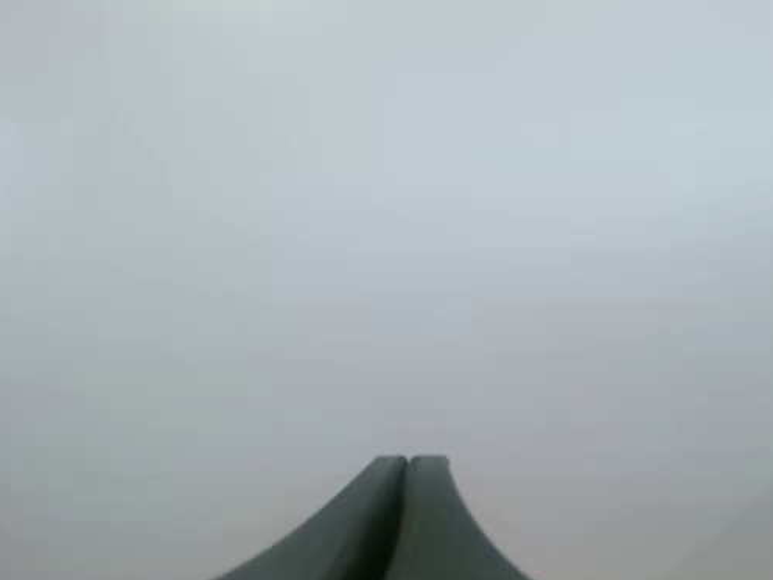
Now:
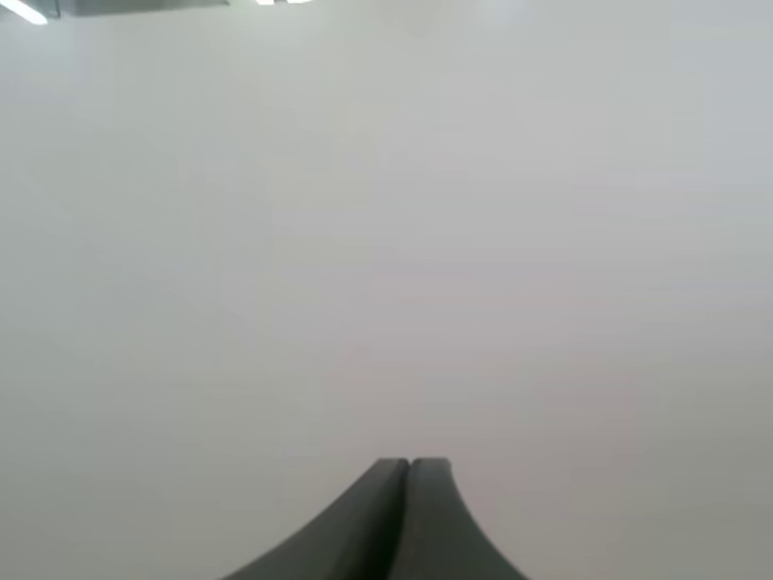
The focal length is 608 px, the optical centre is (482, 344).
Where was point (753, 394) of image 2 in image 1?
[732, 312]
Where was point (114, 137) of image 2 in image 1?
[145, 74]
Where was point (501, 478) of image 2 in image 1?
[493, 392]
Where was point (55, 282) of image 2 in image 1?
[82, 205]
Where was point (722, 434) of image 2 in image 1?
[704, 350]
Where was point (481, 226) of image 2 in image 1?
[475, 153]
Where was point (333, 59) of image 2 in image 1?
[344, 6]
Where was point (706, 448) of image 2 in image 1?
[689, 364]
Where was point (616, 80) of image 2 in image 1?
[597, 24]
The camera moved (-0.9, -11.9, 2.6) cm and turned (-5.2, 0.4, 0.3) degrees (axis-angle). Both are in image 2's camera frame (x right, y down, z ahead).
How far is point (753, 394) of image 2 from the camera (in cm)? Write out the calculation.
In image 1: (732, 312)
Lens distortion: small
Without the rotation = (732, 312) rotated by (5.2, -0.4, -0.3) degrees = (729, 255)
Shift in y = 255 - 394 = -139 px
Pixels from centre = 255 - 344 = -89 px
Depth = (focal length * move down - pixels from centre * move ahead) / shift = (608 * (-11.9) - (-89) * 2.6) / (-139) = (-7235.2 - (-231.4)) / (-139) = -7003.8 / (-139) = 50.4 cm
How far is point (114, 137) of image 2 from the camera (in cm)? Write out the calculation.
In image 1: (145, 74)
Lens distortion: small
Without the rotation = (145, 74) rotated by (5.2, -0.4, -0.3) degrees = (122, 6)
Shift in y = 6 - 137 = -131 px
Pixels from centre = 6 - 344 = -338 px
Depth = (focal length * move down - pixels from centre * move ahead) / shift = (608 * (-11.9) - (-338) * 2.6) / (-131) = (-7235.2 - (-878.8)) / (-131) = -6356.4 / (-131) = 48.5 cm
